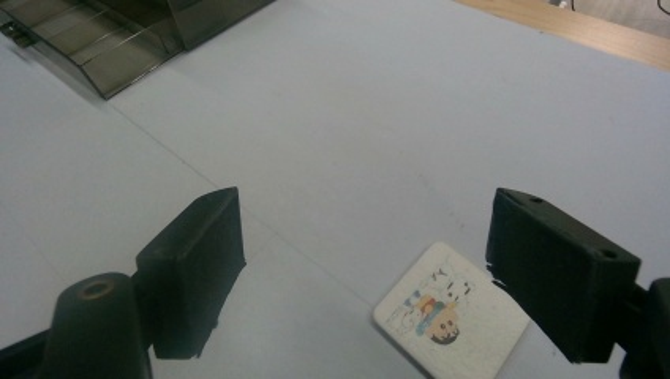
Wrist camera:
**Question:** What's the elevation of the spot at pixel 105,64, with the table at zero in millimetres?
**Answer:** about 24 mm

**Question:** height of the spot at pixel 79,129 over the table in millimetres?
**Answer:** about 0 mm

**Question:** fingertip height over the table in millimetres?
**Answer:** about 81 mm

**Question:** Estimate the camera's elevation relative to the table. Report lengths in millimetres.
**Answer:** about 178 mm

